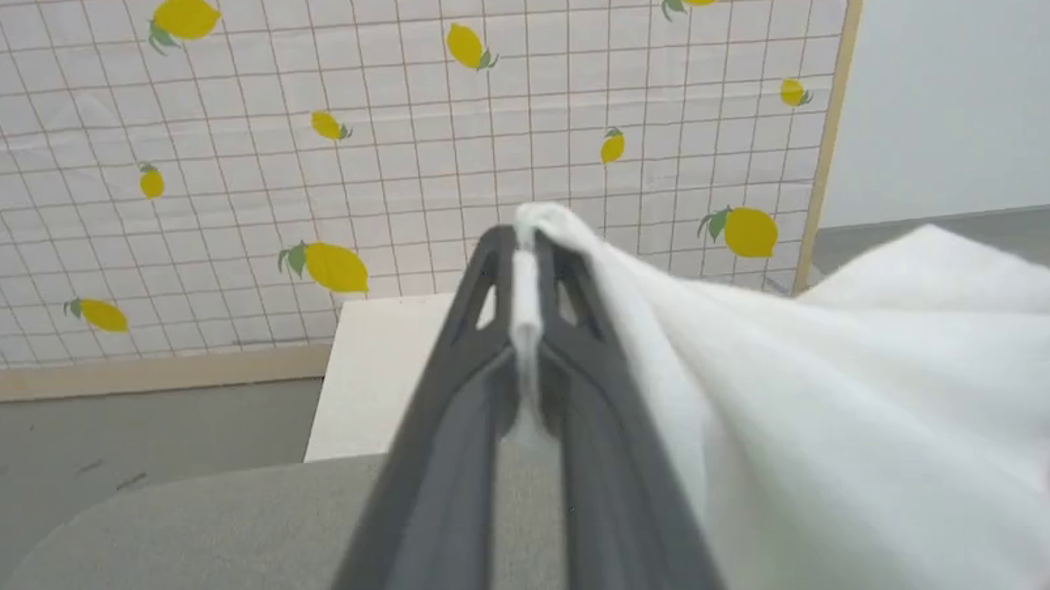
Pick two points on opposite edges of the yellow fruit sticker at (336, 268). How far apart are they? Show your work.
True size: about 11.1 cm
Edges: (280, 253), (367, 277)
Size in pixels = sqrt((367 - 280)^2 + (277 - 253)^2) = 90 px
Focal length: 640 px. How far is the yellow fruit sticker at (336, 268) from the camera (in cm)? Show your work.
Depth = focal length * true size / size in pixels = 640 * 11.1 / 90 = 78.9 cm
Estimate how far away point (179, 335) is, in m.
0.847
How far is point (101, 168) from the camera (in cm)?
72.6
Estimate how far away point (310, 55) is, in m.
0.683
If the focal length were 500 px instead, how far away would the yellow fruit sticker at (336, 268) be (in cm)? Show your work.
Depth = focal length * true size / size in pixels = 500 * 11.1 / 90 = 61.7 cm
